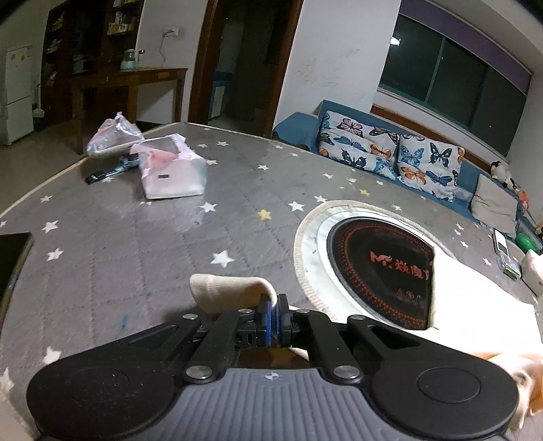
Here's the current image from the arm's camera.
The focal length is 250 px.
**How far into the scene is point <392, 144>, counting from the camera (cm)? Leave out the unit.**
172.3

**Does the camera see point <229, 96> from a shorter distance than the star-patterned table near <135, 244>?**
No.

**Is the distance from the camera to point <314, 305> smaller than the distance from the camera to the round hotplate near <377, 265>?**
Yes.

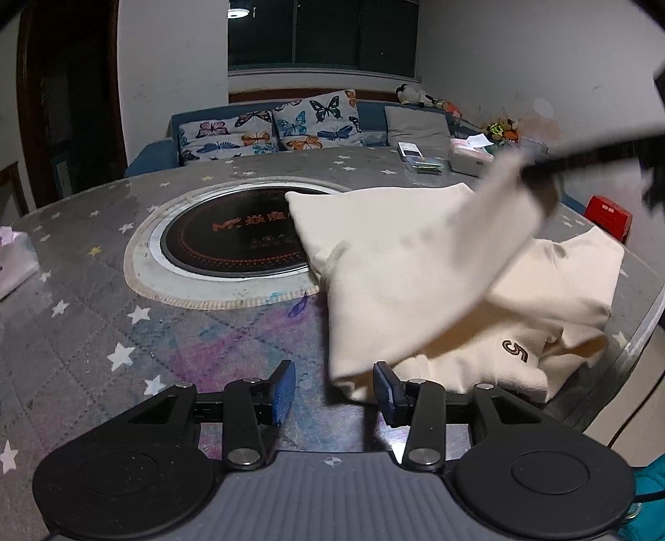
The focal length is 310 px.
**How far into the scene is the table near <83, 332>, counting from the camera (cm)? Leave out the unit.**
19.0

**Does the camera see the round cooktop near <233, 241> from a shorter distance than point <264, 100>?**
Yes.

**Is the distance from the camera to point <281, 335> smaller than the distance from the camera to point <377, 116>?**
Yes.

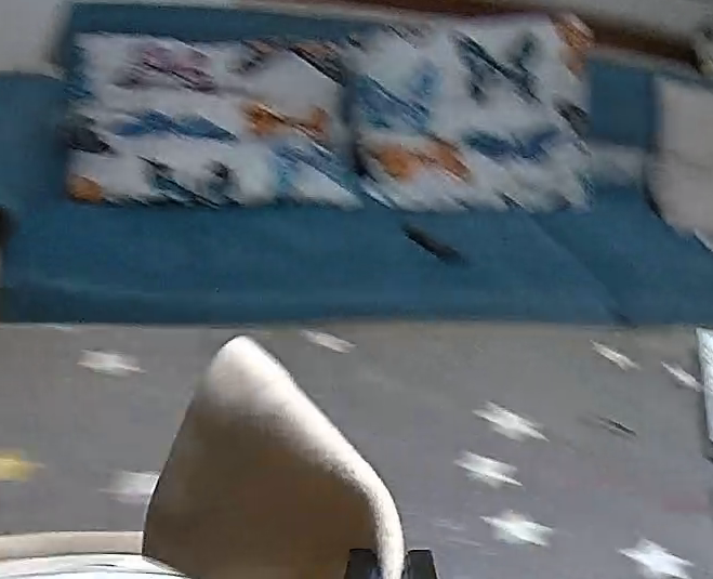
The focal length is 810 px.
**How far into the scene is point <5, 38>, counting from the camera (cm)? Leave out the unit.**
182.4

**Does the camera see point <238, 105> from a shorter distance than point <411, 268>?**
No.

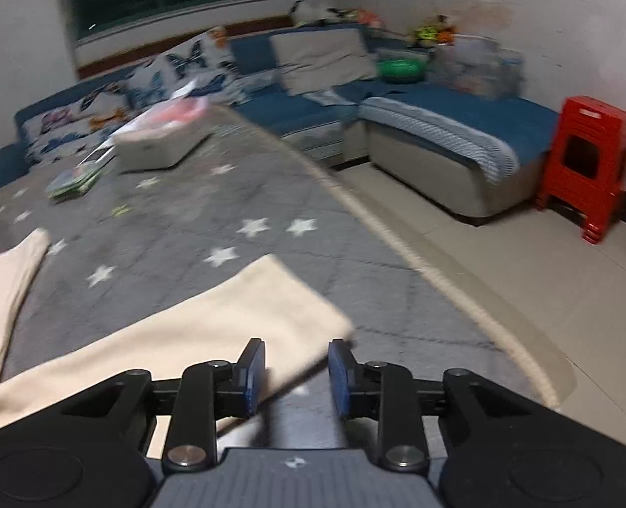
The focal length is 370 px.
**How far into the scene is the sleeve near <206, 327>, counting from the camera (cm)? Leave out the unit.**
18.3

**Does the camera see point <472, 137> from a shorter distance than point <59, 24>?**
Yes.

